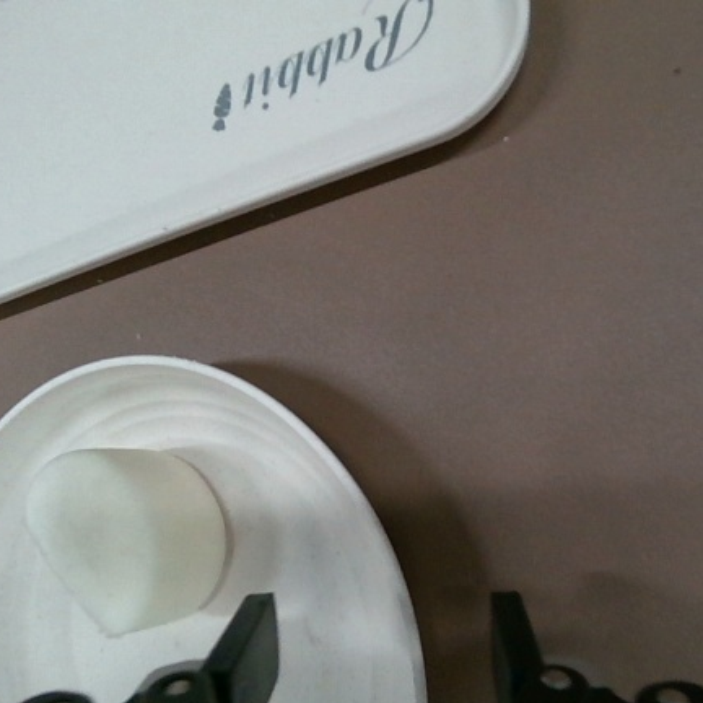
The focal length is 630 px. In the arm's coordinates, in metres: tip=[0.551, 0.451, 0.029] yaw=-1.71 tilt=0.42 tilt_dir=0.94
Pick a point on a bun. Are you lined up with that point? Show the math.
Bun: at (127, 528)
Going straight down, the gripper lands at: (398, 612)
Offset right in the picture ≈ -0.068 m
Offset up in the picture ≈ 0.024 m
Picture right, in the arm's axes = (cos(yaw), sin(yaw)) = (cos(-1.71), sin(-1.71)) = (-0.139, -0.990)
Picture up, in the arm's axes = (-sin(yaw), cos(yaw)) = (0.990, -0.139)
Move = offset right × picture right + offset up × picture up = -0.068 × (-0.139, -0.990) + 0.024 × (0.990, -0.139) = (0.033, 0.064) m
Target = tip + move = (0.551, 0.451) + (0.033, 0.064) = (0.584, 0.515) m
Distance to move = √(0.033² + 0.064²) = 0.072 m
Lined up (within 0.02 m)? 0.072 ≥ 0.02, so no
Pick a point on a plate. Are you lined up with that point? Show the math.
Plate: at (339, 539)
Going straight down, the gripper lands at: (398, 612)
Offset right in the picture ≈ -0.021 m
Offset up in the picture ≈ 0.018 m
Picture right, in the arm's axes = (cos(yaw), sin(yaw)) = (cos(-1.71), sin(-1.71)) = (-0.139, -0.990)
Picture up, in the arm's axes = (-sin(yaw), cos(yaw)) = (0.990, -0.139)
Move = offset right × picture right + offset up × picture up = -0.021 × (-0.139, -0.990) + 0.018 × (0.990, -0.139) = (0.021, 0.018) m
Target = tip + move = (0.551, 0.451) + (0.021, 0.018) = (0.572, 0.469) m
Distance to move = √(0.021² + 0.018²) = 0.028 m
Lined up (within 0.02 m)? 0.028 ≥ 0.02, so no
